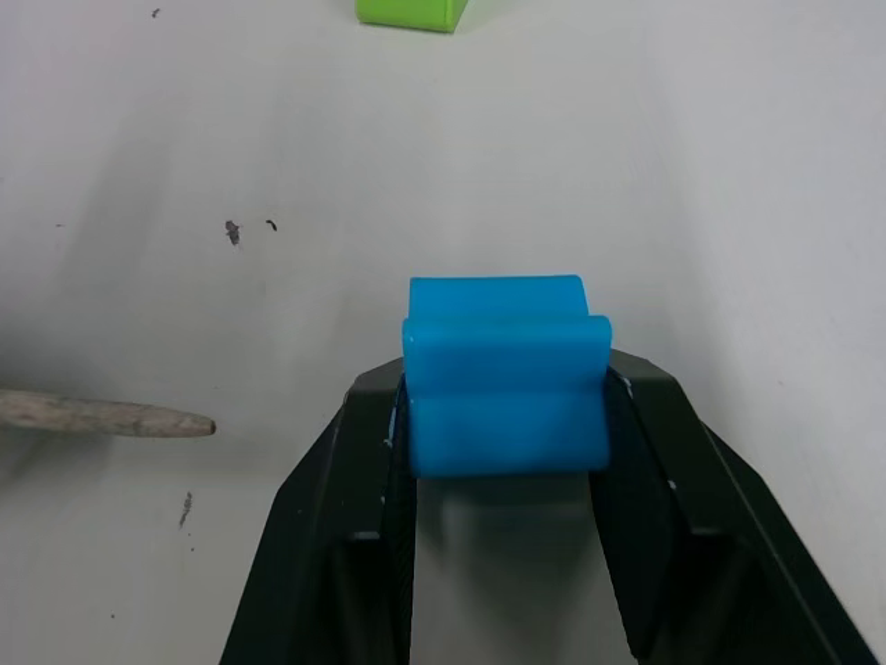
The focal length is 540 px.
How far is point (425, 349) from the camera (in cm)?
7.7
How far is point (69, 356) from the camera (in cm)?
11.4
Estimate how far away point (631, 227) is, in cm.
11.6
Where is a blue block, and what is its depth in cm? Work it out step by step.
Location: (508, 376)
Opposite edges: (406, 377), (605, 375)
Apparent size = sqrt((605 - 406)**2 + (377 - 375)**2) = 199 px
True size ~ 2.9 cm
Distance = focal length * true size / apparent size = 540 * 2.9 / 199 = 7.9 cm
